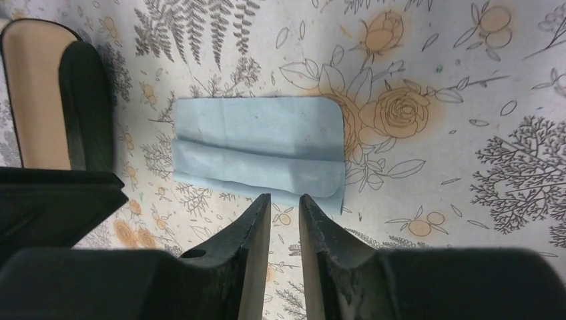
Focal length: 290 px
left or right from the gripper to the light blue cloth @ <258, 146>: Left.
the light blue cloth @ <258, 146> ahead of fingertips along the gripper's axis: 5.4 cm.
